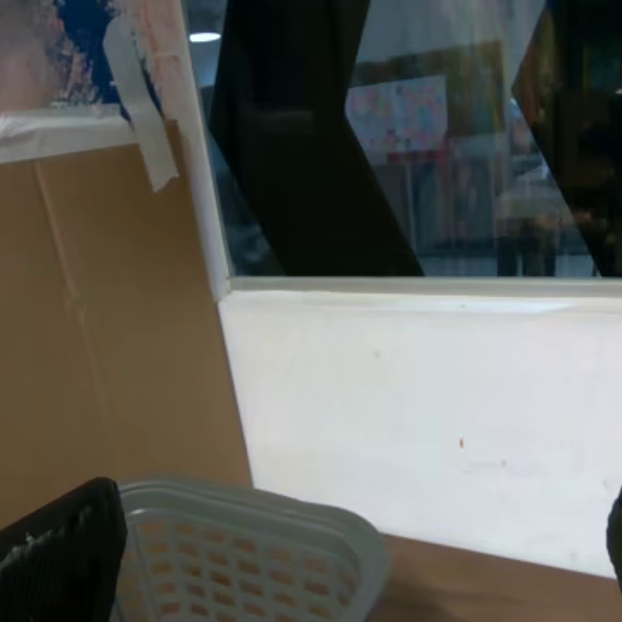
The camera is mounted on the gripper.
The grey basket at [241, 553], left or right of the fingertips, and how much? Left: 10.5 cm
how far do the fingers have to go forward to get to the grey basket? Around 27.4 cm
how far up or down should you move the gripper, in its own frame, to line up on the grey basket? Down: 33.3 cm
